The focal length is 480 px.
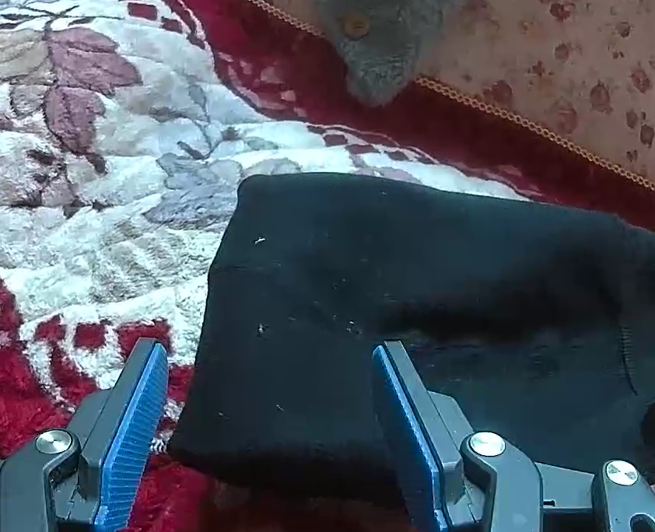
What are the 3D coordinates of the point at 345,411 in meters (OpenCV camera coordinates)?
(0.006, 0.048, 0.153)

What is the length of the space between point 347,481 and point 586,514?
85 millimetres

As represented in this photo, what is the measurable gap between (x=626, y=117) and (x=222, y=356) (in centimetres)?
49.3

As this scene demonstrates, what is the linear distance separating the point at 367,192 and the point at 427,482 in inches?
6.49

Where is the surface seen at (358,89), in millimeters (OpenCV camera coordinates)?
(35, -181, 472)

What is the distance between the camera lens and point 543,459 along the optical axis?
15.3cm

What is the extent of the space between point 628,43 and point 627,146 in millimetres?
117

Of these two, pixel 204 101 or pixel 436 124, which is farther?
pixel 436 124

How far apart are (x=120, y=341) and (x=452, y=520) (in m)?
0.211

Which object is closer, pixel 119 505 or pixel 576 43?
pixel 119 505

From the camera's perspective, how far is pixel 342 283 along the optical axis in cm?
20.0

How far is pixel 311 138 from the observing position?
44.0cm

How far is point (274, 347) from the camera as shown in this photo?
0.535 ft

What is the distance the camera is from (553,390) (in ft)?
0.596

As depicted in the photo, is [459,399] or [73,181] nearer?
[459,399]

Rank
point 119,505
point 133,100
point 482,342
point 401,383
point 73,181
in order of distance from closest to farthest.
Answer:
point 119,505
point 401,383
point 482,342
point 73,181
point 133,100

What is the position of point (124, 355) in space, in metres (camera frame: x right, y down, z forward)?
(-0.105, 0.048, 0.231)

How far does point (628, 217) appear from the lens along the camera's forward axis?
0.435m

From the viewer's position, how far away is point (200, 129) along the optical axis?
0.410 m

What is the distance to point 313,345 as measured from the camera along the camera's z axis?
171 millimetres

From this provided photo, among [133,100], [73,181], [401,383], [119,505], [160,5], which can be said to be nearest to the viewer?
[119,505]

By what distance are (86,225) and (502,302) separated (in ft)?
0.884

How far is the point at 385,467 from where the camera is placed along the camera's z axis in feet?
0.457
